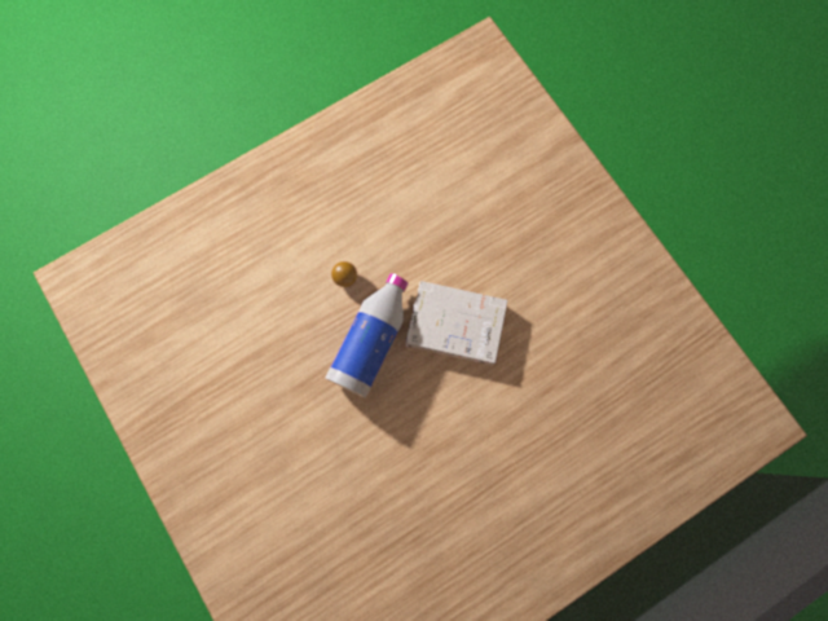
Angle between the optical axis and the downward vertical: 13 deg
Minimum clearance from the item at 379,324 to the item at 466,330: 11 mm
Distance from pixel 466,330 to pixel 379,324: 122 mm
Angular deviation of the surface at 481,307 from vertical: 90 deg
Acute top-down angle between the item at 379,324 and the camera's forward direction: 25 deg
